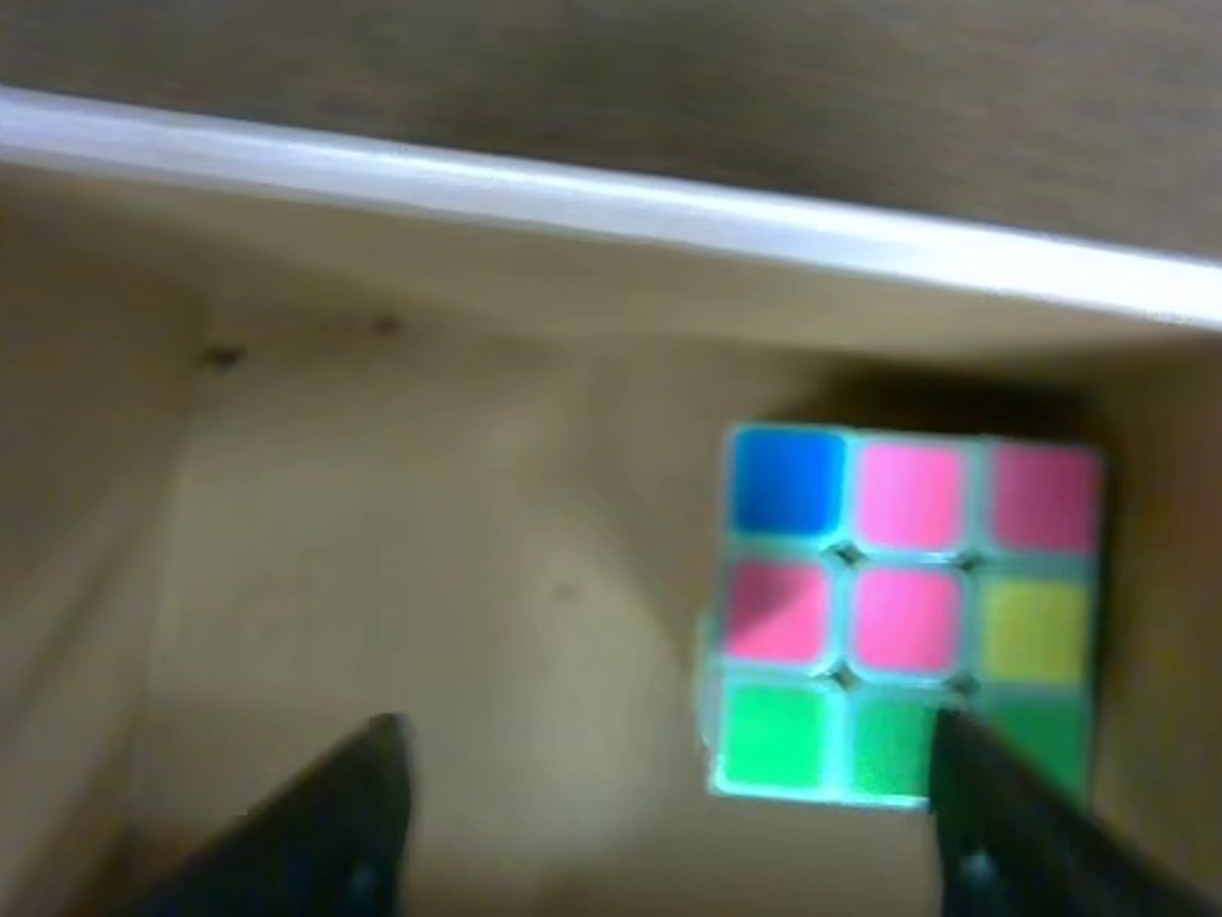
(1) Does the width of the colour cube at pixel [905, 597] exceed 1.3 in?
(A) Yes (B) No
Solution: A
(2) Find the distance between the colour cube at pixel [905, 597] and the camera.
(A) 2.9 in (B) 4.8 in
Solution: B
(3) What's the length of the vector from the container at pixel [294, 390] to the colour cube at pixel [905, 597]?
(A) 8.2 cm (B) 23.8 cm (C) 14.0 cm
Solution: C
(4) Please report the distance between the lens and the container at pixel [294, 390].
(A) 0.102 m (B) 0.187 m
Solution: B
